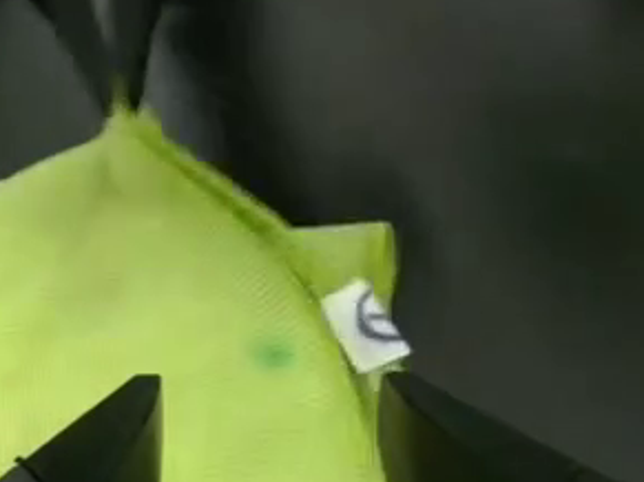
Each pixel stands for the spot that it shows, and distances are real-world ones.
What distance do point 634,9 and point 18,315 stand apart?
0.786 ft

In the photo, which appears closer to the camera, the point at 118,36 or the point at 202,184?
the point at 118,36

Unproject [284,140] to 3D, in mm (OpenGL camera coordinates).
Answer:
(-15, 37, -268)

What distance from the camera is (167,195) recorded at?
23.2cm

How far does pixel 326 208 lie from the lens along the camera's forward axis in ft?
0.790

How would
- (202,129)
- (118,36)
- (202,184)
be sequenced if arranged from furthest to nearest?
(202,129) → (202,184) → (118,36)

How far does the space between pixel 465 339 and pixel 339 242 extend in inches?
1.74

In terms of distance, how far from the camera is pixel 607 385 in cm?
18.5

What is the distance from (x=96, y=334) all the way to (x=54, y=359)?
0.046 ft

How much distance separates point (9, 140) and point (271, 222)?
0.151 m

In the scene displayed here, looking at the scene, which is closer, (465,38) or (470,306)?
(470,306)

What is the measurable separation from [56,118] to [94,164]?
0.073 meters

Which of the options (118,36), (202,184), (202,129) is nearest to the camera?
(118,36)

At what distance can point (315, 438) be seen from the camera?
0.168 metres

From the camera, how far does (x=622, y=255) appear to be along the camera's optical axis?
21.1 centimetres

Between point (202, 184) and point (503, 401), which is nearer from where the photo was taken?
point (503, 401)

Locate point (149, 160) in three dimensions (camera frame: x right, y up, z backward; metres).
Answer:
(-0.059, 0.028, -0.240)

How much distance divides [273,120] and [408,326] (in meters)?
0.108

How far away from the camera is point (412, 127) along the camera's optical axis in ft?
0.854

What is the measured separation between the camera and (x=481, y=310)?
205mm

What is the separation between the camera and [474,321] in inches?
7.99

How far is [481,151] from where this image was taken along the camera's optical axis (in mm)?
246

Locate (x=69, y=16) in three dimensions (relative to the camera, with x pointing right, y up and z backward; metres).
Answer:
(-0.063, 0.056, -0.175)
